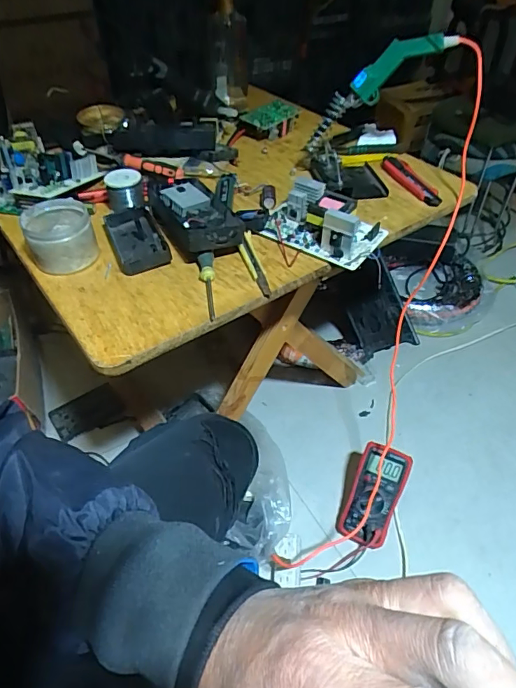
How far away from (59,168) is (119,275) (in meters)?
0.23

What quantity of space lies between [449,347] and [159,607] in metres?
1.16

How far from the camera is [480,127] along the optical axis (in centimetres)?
123.8

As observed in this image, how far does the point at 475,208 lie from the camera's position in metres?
1.46

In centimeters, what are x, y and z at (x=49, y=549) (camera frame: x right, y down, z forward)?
(-10.6, 10.5, 24.1)

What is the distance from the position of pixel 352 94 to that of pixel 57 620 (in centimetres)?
71.3

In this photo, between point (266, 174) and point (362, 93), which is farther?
point (266, 174)

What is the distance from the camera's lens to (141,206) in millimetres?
672

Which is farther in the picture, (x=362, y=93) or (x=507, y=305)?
(x=507, y=305)

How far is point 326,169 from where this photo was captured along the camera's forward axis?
75.4cm

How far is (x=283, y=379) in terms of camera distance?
118.7 centimetres

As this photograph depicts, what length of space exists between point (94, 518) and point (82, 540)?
12 mm

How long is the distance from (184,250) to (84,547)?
40.8cm

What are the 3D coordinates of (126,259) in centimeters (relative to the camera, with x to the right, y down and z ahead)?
(-17.4, -11.2, 62.3)

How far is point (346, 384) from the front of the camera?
45.45 inches

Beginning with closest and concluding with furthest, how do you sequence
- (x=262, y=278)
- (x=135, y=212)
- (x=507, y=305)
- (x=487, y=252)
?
(x=262, y=278) → (x=135, y=212) → (x=507, y=305) → (x=487, y=252)

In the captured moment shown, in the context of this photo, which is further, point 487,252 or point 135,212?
point 487,252

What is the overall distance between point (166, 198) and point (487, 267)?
1.15 meters

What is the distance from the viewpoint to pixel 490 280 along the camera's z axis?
140.2 cm

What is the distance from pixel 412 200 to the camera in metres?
0.71

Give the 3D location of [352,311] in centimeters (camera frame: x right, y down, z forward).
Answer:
(23.5, -8.1, 117.6)

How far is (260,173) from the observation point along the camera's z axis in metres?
0.79

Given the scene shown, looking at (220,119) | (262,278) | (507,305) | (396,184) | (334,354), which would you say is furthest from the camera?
(507,305)
